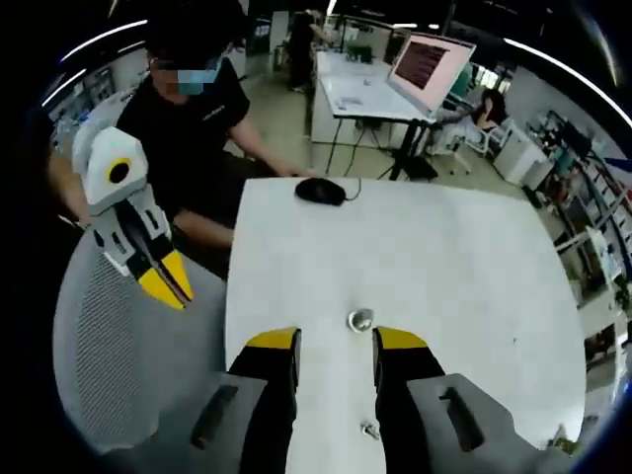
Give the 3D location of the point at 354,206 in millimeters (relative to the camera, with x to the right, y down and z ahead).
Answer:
(55, -66, 467)

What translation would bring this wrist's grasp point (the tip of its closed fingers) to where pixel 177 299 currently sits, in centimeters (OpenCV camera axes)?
(-15.3, 0.4, 2.3)

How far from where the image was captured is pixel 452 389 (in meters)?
0.044

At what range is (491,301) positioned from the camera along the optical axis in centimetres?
36.2

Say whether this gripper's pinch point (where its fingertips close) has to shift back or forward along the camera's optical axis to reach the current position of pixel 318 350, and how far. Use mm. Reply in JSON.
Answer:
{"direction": "forward", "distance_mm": 161}

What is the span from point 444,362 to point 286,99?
11.855 feet

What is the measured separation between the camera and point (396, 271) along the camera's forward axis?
0.385 m

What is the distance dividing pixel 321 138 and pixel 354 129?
0.353 m

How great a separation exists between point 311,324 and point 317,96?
199.1 cm

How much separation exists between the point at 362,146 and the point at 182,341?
2.266 m

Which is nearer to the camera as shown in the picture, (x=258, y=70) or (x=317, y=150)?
(x=317, y=150)

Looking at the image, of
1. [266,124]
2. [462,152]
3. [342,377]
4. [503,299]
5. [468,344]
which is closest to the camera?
[342,377]

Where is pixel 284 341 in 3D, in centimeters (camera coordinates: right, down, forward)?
(-2.1, 4.8, 8.7)

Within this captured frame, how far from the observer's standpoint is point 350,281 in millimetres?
363

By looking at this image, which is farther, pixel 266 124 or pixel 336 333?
pixel 266 124

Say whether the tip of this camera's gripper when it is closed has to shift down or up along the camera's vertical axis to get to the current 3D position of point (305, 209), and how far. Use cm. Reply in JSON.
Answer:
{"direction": "up", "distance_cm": 11.2}

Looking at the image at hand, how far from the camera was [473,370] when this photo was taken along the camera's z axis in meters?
0.271

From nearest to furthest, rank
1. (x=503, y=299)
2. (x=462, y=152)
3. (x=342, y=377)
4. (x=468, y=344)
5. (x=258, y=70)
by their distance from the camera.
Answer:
(x=342, y=377) < (x=468, y=344) < (x=503, y=299) < (x=462, y=152) < (x=258, y=70)

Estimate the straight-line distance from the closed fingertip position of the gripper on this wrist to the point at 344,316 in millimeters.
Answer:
212

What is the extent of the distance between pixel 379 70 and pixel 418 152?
1.110 m

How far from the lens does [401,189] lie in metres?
0.529

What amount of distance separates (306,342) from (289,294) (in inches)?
3.32

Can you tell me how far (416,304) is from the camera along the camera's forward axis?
1.143 ft

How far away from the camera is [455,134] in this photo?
1726mm

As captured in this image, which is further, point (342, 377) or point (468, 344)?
point (468, 344)

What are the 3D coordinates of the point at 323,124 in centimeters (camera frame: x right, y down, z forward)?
(-6.2, -112.5, 190.4)

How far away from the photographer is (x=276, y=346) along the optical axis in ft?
0.271
